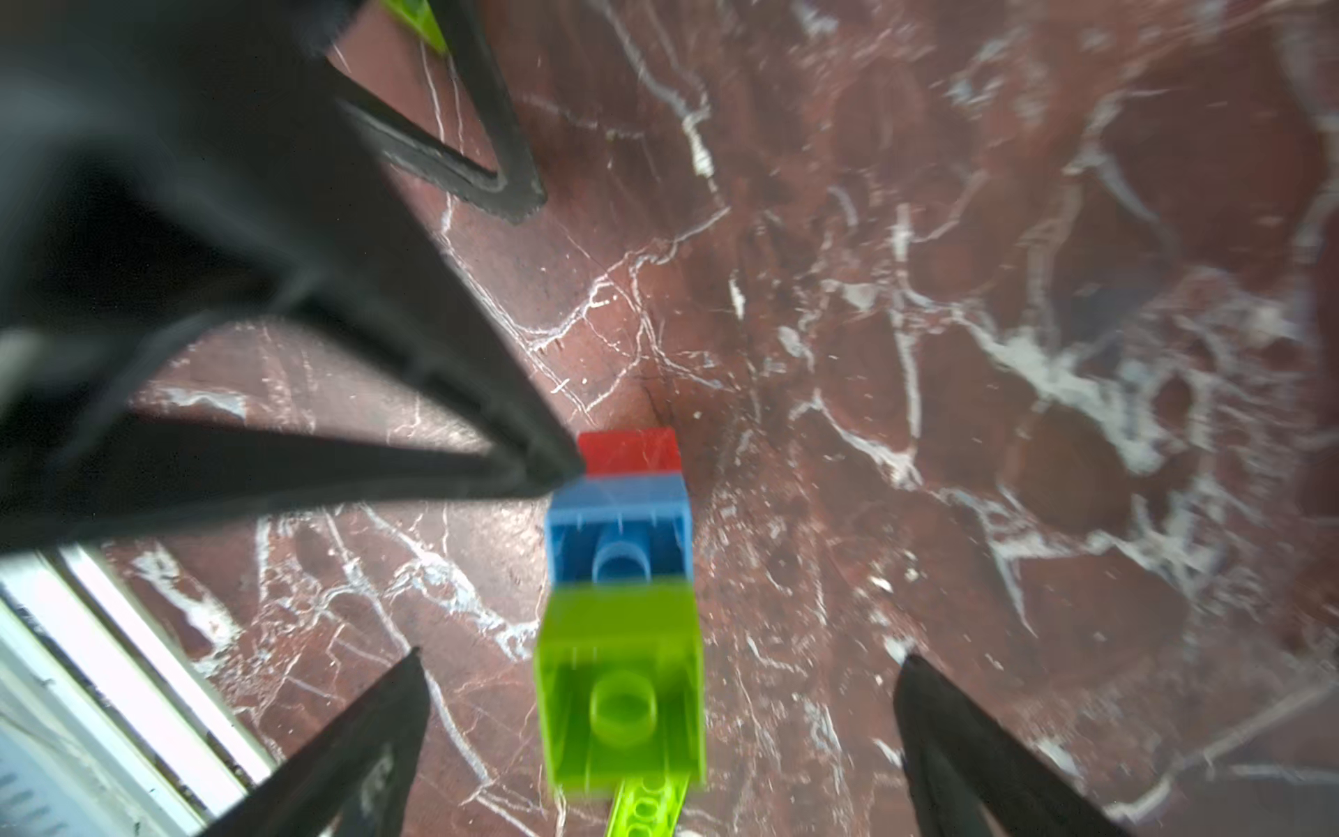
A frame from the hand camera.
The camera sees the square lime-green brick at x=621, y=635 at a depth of 9.1 centimetres.
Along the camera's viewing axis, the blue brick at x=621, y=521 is 10.5 centimetres out.
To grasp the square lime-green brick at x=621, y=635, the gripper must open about 3.2 centimetres.
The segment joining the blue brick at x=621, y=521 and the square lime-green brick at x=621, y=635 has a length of 2.3 centimetres.
